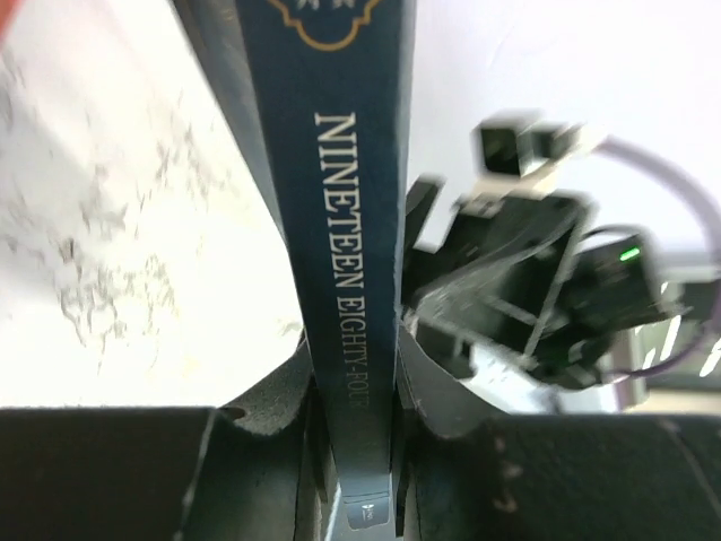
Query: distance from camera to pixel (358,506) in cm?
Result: Seen from the camera, pixel (358,506) lies at a depth of 13.0 cm.
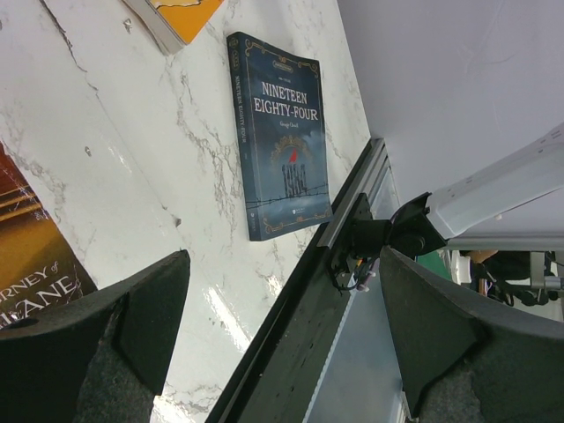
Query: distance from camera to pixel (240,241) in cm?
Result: Seen from the camera, pixel (240,241) lies at a depth of 35.1 cm.
